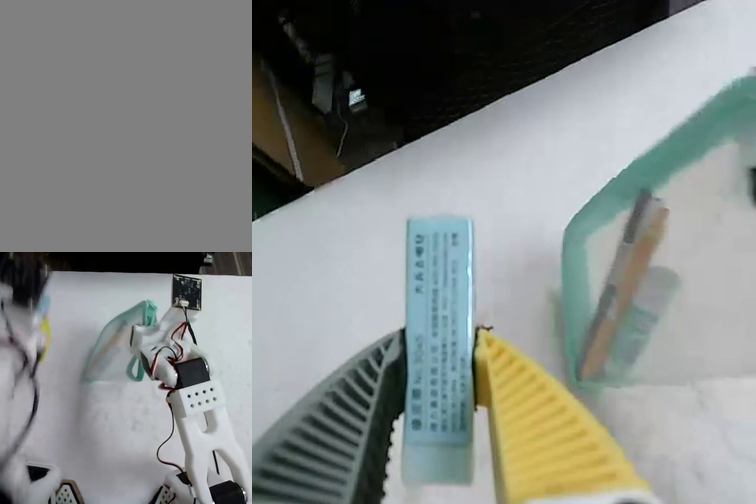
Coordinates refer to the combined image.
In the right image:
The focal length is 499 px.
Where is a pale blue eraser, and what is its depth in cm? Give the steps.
Position in the image: (439, 279)
Edges: (438, 215), (438, 483)
Size in the image = 483 - 215 = 268 px
True size: about 6.7 cm
Distance from the camera = focal length * true size / size in the image = 499 * 6.7 / 268 = 12.5 cm
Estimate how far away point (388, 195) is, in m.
0.522
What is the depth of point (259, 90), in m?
1.294
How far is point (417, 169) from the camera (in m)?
0.528
